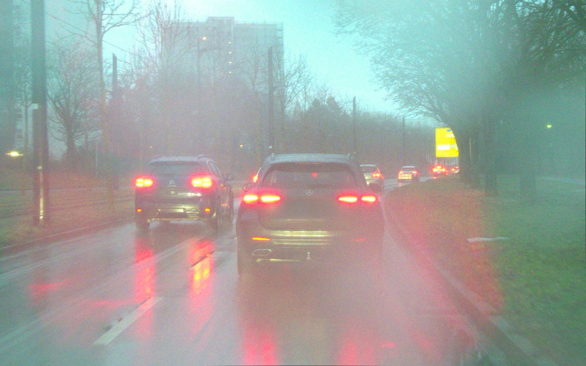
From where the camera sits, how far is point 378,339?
12.2 metres

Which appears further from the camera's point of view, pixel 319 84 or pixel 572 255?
pixel 572 255

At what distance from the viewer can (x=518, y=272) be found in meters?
12.6

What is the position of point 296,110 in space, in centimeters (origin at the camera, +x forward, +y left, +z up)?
(1227, -7, 80)

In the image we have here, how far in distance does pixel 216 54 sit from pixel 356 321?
36517 mm

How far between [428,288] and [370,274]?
72cm

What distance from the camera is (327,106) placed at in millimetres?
12236

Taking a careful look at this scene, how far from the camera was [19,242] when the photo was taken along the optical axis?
1737cm

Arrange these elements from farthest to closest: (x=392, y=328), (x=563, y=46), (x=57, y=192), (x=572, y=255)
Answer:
(x=563, y=46)
(x=57, y=192)
(x=572, y=255)
(x=392, y=328)

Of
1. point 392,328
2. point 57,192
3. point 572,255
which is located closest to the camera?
point 392,328

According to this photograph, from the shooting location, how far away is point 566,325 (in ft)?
29.0

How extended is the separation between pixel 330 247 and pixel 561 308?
11.1ft

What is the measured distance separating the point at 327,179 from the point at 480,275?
213 cm

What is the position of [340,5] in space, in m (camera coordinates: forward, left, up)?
(29.82, -1.40, 4.91)

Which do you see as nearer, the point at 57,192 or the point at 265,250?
the point at 265,250

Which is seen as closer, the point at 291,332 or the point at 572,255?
the point at 291,332

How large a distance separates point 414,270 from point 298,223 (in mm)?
1471

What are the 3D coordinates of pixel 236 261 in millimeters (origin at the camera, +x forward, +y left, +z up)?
(12362, 639, -962)

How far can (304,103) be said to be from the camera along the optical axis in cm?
1222

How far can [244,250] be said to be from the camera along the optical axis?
1228cm

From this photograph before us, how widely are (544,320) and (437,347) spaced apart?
3.05 metres

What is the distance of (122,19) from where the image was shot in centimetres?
2866

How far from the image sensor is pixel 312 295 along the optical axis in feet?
40.3
